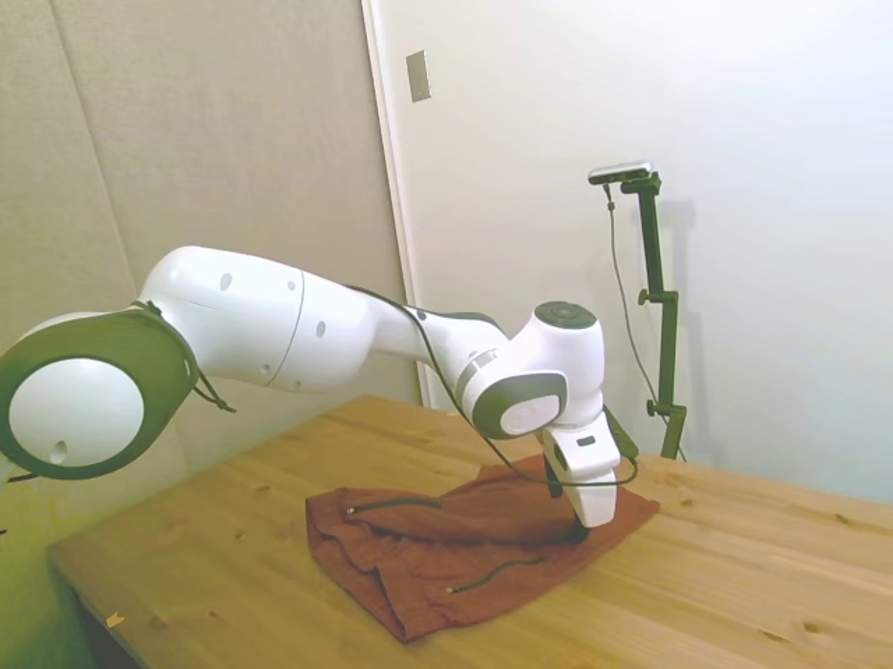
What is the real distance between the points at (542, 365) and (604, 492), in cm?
17.5
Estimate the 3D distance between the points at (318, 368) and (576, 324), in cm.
27.7
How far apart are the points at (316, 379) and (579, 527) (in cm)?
43.5
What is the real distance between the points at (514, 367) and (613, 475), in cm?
18.4
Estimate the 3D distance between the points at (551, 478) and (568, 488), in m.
0.113
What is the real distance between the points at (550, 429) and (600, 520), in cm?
12.1
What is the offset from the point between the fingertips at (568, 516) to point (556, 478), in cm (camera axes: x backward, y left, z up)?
-1.4, 1.5, 5.1
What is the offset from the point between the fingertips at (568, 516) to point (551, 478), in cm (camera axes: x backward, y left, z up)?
-1.2, 2.2, 5.1
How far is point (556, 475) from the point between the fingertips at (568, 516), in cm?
5.9
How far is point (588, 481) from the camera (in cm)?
62.7
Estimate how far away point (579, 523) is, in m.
0.708
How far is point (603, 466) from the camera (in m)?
0.618
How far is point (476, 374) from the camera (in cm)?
59.1
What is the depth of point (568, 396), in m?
0.608
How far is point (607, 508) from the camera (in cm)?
63.7
